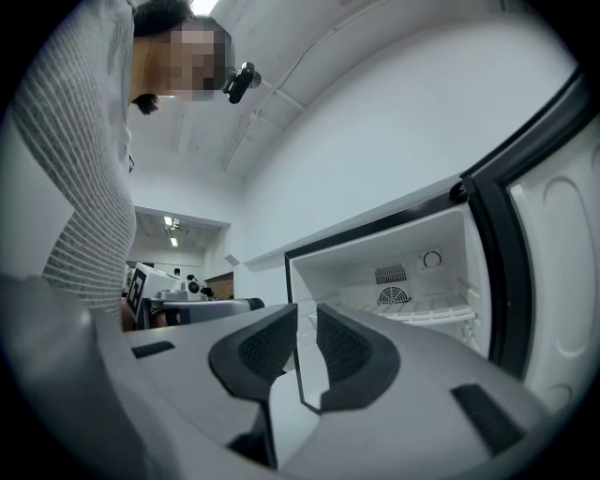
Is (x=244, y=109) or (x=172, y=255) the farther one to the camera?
(x=172, y=255)

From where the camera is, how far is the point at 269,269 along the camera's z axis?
1758 mm

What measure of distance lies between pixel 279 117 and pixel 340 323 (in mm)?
2351

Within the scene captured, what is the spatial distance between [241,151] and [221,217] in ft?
3.911

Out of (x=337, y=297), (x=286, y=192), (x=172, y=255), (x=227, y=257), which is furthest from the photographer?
(x=172, y=255)

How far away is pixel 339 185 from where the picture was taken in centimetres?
99.9

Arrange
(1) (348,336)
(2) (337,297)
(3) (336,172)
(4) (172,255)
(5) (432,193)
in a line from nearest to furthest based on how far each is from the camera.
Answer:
(1) (348,336), (2) (337,297), (5) (432,193), (3) (336,172), (4) (172,255)

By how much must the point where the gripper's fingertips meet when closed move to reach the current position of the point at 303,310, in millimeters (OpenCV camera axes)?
(9, 146, 254)

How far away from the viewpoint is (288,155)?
5.260ft

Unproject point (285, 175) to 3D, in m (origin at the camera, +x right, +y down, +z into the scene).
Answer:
(-0.199, -0.712, 1.568)

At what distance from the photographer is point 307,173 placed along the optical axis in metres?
1.294

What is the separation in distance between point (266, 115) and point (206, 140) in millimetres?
1243

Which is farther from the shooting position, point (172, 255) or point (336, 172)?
point (172, 255)

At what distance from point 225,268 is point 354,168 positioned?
3097 millimetres

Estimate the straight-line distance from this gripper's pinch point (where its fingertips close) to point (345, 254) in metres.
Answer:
0.250

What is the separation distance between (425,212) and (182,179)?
2989 mm

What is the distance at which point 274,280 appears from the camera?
164.6cm

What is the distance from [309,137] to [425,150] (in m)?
1.143

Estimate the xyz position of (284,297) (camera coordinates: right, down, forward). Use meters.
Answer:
(-0.195, 0.652, 1.463)

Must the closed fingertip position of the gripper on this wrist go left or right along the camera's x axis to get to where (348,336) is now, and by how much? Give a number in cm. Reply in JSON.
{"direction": "right", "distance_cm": 3.4}

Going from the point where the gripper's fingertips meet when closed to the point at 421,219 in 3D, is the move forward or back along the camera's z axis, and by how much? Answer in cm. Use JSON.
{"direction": "forward", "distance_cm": 6.5}

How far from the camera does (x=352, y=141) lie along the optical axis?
37.16 inches

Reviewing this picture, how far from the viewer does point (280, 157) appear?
174.3 cm

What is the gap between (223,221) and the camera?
2.233 metres

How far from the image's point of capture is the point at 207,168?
2273mm

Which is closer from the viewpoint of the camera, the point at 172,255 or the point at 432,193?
the point at 432,193

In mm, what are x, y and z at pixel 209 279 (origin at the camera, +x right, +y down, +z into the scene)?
(-3027, 1387, 4060)
